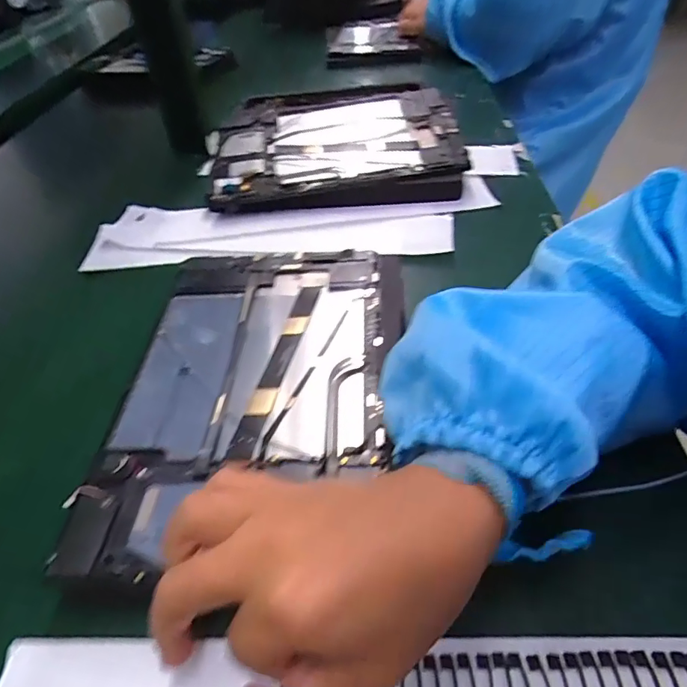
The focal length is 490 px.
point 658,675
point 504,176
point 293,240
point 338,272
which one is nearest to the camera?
point 658,675

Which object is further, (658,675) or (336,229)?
(336,229)

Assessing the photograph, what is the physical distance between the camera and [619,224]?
27.5cm

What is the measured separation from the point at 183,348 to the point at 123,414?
5.7cm

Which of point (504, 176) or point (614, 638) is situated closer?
point (614, 638)

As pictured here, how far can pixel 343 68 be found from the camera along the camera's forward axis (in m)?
0.817

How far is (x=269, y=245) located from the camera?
42.8 centimetres

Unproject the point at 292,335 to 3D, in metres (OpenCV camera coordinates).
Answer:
(-0.032, -0.005, 0.305)

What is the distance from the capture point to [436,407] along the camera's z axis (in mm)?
193

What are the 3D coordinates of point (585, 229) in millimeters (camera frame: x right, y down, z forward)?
(140, -66, 286)

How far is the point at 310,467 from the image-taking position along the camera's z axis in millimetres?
235

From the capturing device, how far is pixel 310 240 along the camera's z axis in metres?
0.436

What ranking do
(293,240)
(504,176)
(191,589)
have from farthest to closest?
1. (504,176)
2. (293,240)
3. (191,589)

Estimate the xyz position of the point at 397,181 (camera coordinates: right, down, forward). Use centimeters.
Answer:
(4.9, -14.7, 45.1)

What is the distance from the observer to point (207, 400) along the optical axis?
272mm

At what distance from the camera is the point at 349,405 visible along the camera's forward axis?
261mm

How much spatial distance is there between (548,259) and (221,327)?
0.200 m

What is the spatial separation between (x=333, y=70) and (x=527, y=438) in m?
0.811

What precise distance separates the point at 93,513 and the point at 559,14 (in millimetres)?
814

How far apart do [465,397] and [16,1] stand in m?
1.761

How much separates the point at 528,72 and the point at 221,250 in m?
0.607

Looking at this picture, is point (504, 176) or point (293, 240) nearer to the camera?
point (293, 240)

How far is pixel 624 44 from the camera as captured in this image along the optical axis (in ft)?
2.443
